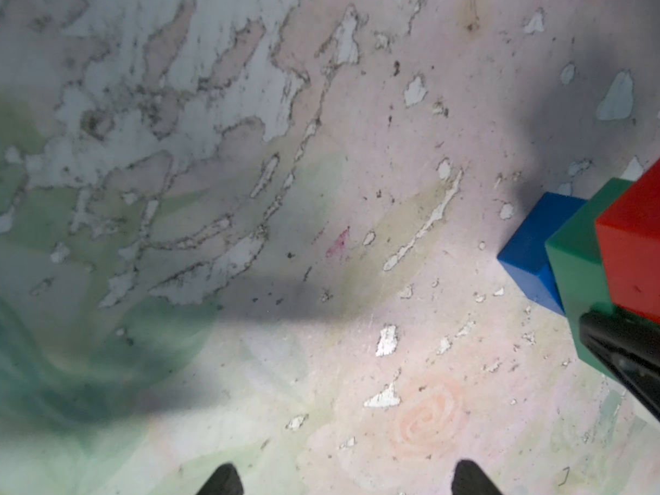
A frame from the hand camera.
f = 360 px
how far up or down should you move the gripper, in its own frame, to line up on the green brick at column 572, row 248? Up: 1.7 in.
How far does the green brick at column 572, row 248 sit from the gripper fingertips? Approximately 3.3 in.
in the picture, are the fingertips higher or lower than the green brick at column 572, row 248 Lower.
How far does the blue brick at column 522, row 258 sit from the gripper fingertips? Approximately 3.6 in.
